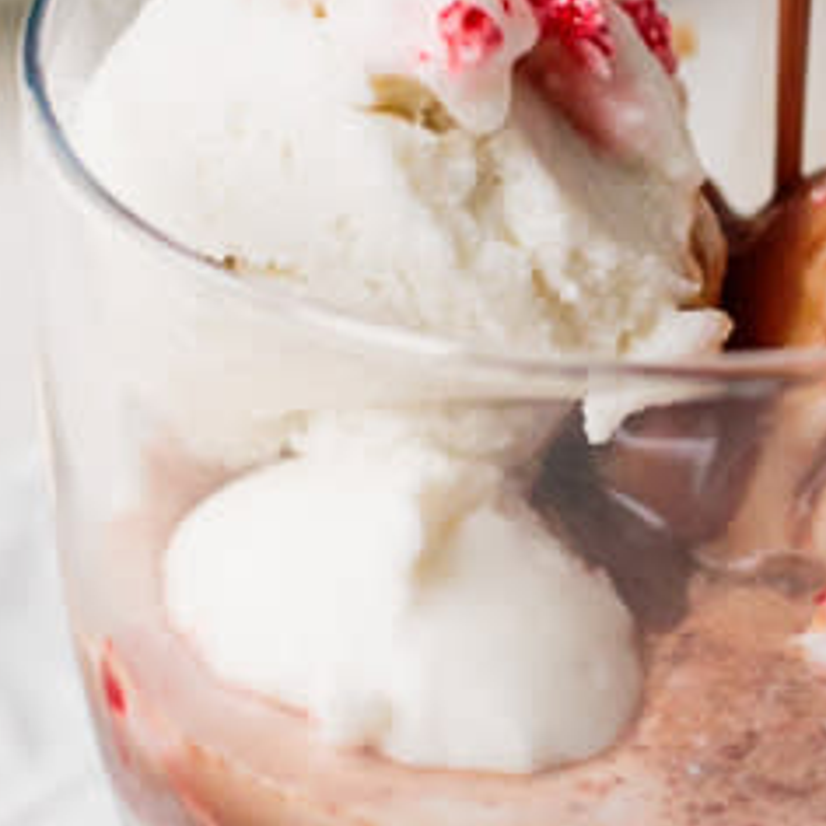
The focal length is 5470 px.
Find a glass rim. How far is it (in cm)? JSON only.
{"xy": [733, 358], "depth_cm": 34.6}
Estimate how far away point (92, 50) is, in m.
0.394
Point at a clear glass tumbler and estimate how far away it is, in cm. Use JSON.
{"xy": [729, 502], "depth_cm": 35.3}
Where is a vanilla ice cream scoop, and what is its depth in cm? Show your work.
Position in the image: (421, 120)
Edges: (141, 8), (715, 232)
Span in the image = √((715 − 141)² + (232 − 8)²) = 616 px
Physical span ≈ 4.2 cm
Distance from the camera = focal length × physical span / span in the image = 5470 × 4.2 / 616 = 37.3 cm
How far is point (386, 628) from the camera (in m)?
0.357
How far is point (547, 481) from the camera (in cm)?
35.5
